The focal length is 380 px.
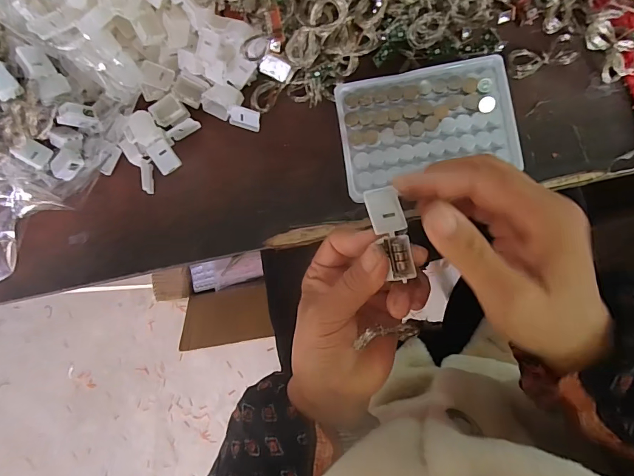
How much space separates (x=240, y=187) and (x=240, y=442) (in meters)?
0.205

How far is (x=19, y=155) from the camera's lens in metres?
0.334

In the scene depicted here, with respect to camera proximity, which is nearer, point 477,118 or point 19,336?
point 477,118

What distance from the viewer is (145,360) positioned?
107.8cm

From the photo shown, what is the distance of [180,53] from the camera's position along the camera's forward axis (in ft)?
1.094

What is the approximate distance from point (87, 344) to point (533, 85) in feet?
4.045

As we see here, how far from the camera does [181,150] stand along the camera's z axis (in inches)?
13.89

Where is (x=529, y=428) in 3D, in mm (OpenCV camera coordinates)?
(158, 141, 285)

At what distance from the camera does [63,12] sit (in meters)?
0.308

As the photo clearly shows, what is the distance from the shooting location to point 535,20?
12.29 inches

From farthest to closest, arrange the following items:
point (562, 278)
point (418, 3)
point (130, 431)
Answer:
1. point (130, 431)
2. point (418, 3)
3. point (562, 278)

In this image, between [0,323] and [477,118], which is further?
[0,323]

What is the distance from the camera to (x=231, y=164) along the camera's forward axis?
0.347m

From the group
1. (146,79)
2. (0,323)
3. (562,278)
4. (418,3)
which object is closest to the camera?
(562,278)

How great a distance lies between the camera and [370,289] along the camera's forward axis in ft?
0.720

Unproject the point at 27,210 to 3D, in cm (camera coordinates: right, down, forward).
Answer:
(-26.6, -2.5, 35.2)

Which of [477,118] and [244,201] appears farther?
[244,201]

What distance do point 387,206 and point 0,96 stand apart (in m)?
0.332

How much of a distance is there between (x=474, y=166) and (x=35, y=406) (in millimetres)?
1377

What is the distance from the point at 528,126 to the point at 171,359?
1.048 meters

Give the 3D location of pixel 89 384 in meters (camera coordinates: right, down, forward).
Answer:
(-0.647, 0.416, 1.092)

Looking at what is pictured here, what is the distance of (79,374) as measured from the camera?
1097 mm

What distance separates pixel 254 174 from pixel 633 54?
31.7 cm
